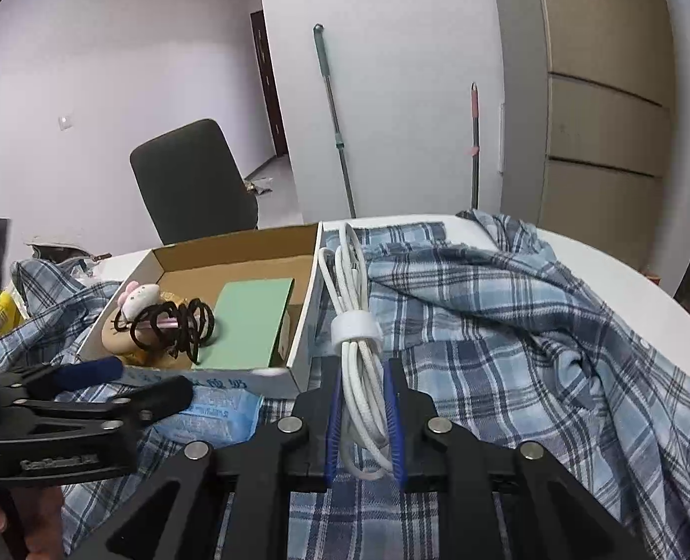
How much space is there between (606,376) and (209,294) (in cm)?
38.0

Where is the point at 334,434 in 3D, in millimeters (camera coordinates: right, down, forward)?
(-3, 45, 81)

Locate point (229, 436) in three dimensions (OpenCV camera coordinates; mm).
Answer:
(-75, 99, 167)

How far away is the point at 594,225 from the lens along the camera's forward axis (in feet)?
2.43

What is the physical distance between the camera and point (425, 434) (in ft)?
0.24

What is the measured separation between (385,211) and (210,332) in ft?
4.22

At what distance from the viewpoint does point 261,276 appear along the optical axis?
0.33 meters

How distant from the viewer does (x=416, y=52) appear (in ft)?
3.11

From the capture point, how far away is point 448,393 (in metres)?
0.19

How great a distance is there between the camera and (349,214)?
146.0 cm

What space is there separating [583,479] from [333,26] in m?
1.42

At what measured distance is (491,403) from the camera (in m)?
0.18

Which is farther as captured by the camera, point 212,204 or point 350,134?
point 350,134

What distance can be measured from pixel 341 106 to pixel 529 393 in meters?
1.27

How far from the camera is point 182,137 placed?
843 mm

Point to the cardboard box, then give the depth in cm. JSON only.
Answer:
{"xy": [241, 384], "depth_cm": 19.7}

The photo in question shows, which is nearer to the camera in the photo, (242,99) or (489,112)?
(489,112)

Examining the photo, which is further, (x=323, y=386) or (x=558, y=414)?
(x=558, y=414)
